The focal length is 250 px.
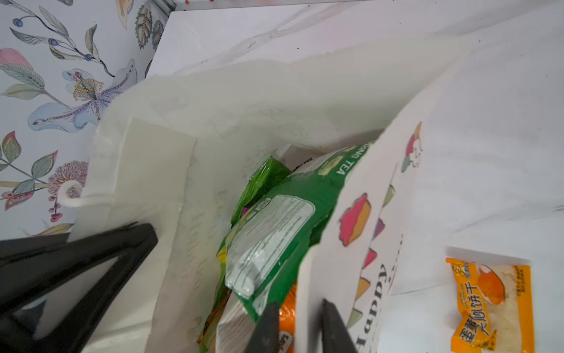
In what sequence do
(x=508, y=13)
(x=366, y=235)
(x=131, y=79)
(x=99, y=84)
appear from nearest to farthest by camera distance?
(x=366, y=235) → (x=508, y=13) → (x=99, y=84) → (x=131, y=79)

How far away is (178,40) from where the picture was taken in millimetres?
580

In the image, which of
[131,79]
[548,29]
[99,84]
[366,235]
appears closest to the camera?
[366,235]

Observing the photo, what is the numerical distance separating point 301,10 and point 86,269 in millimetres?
489

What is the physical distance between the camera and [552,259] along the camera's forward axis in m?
0.245

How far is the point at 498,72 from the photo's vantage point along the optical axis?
303 mm

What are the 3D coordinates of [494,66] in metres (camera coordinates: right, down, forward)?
(0.280, -0.136, 0.307)

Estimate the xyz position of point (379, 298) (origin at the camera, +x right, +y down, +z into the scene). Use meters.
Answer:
(0.047, 0.055, 0.117)

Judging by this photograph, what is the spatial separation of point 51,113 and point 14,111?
5.2 cm

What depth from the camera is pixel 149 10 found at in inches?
24.78

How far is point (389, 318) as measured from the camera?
29.4 cm

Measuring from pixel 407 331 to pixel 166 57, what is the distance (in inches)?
26.15

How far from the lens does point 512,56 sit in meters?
0.300

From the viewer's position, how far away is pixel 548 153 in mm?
264

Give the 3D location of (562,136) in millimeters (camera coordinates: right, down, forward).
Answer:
(322, -43, 263)

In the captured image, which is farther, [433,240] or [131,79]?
[131,79]

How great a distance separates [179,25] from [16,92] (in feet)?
1.070

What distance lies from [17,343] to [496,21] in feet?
1.712

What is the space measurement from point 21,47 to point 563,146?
82.4 cm

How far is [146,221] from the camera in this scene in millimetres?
151

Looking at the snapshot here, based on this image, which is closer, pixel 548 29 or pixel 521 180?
pixel 521 180

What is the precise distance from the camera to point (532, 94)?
0.283 meters

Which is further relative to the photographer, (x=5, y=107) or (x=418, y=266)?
(x=5, y=107)
